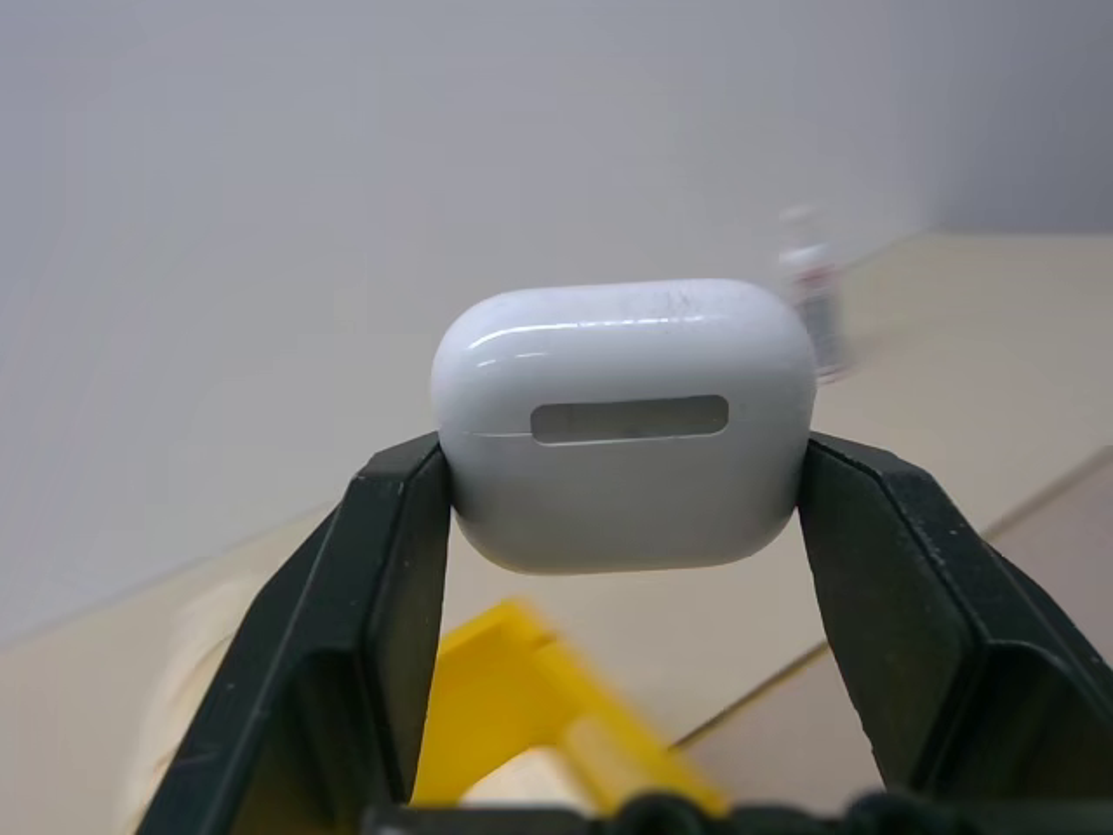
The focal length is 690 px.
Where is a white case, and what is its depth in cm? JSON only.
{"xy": [623, 421], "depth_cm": 8.8}
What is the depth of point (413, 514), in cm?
7.7
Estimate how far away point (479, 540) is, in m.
0.097
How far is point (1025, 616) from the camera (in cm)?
6.0
